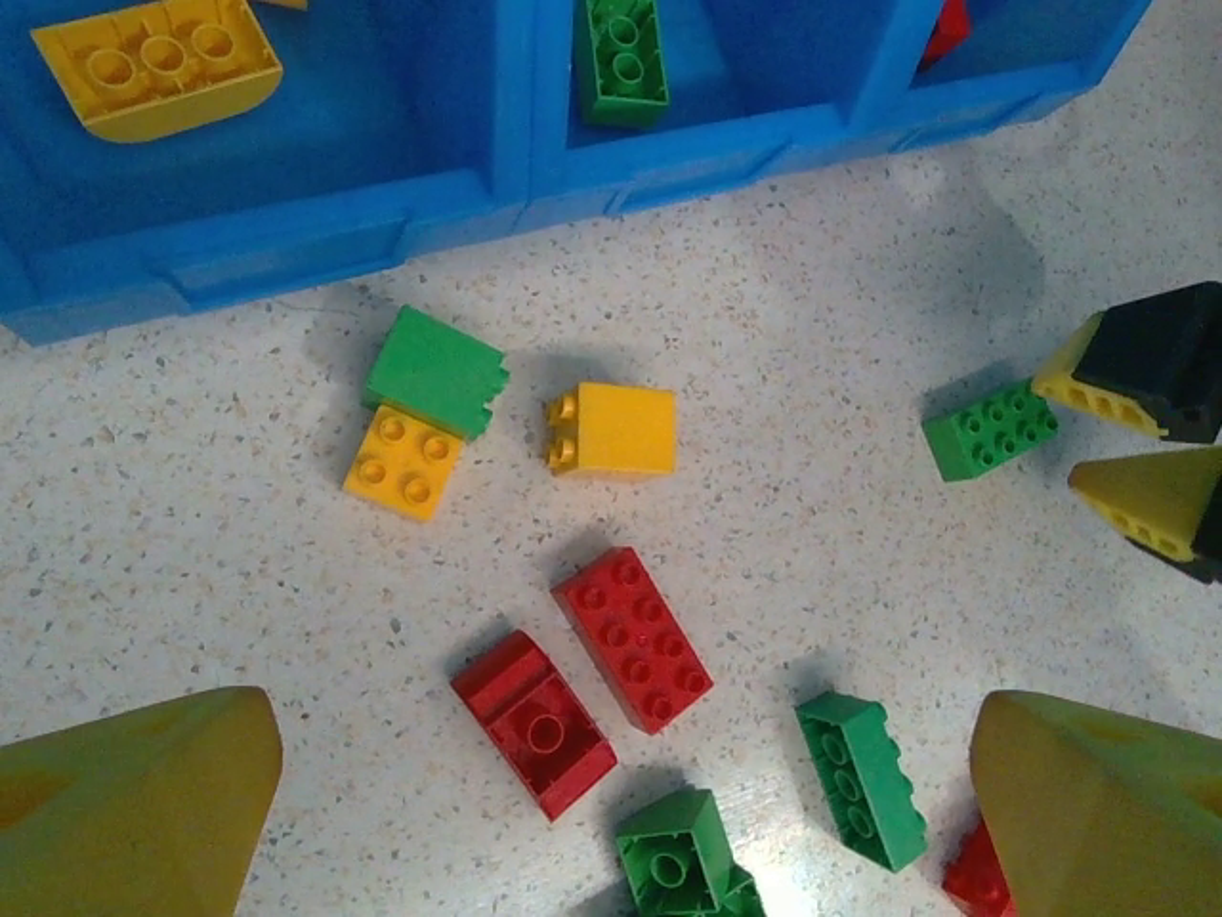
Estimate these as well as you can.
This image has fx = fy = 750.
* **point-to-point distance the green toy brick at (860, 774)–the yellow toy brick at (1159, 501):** 7.3 inches
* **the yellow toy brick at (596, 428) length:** 1.9 inches
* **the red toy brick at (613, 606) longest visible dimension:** 2.5 inches
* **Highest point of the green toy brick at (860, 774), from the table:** 1.2 inches
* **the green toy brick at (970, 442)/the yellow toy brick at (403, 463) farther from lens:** the green toy brick
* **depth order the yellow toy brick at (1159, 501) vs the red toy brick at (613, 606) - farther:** the yellow toy brick
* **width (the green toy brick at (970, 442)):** 1.2 inches
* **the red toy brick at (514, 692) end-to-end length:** 2.4 inches
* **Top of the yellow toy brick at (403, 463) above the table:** 0.9 inches
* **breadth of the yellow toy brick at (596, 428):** 1.3 inches
